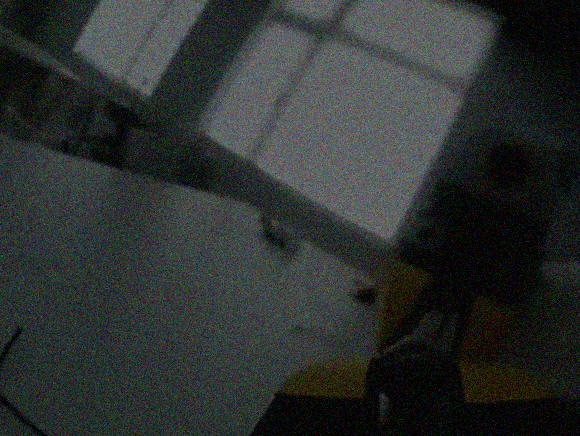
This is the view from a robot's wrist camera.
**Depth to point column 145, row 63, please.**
about 3.26 m

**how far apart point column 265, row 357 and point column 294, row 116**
about 2.22 m

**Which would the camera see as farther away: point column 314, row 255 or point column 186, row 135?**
point column 186, row 135

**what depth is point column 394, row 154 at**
about 2.47 m

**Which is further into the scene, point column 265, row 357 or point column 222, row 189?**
point column 222, row 189

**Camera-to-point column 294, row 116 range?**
about 2.74 m

